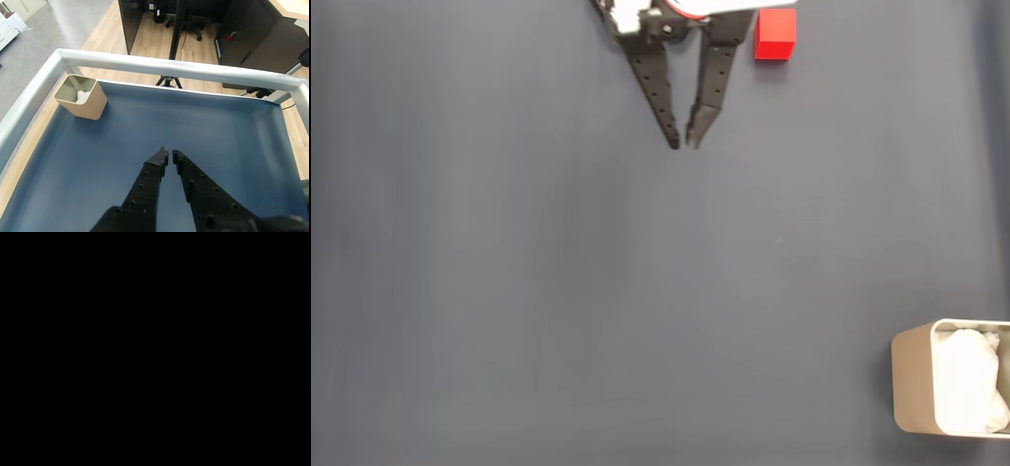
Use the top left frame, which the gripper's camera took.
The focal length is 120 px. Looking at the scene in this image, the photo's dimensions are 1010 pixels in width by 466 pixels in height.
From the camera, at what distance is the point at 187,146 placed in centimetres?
29.1

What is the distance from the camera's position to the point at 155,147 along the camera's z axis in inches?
11.39

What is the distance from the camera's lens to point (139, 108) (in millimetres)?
327

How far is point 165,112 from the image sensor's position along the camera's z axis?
12.79 inches

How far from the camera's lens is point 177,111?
326 mm

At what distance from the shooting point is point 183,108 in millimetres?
330

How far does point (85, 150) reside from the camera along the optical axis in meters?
0.283

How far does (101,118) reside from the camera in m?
0.315

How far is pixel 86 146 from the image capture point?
286mm
